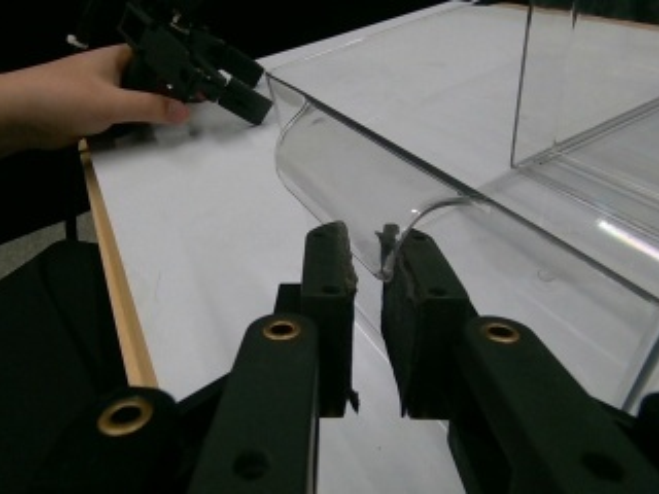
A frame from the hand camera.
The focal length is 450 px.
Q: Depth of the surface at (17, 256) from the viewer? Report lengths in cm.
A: 137.6
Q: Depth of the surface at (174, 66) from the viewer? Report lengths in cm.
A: 32.8
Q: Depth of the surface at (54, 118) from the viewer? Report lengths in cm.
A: 33.8
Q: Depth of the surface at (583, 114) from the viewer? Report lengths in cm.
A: 26.3
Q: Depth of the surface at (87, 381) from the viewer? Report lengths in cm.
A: 25.5
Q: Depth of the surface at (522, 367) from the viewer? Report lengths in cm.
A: 6.4
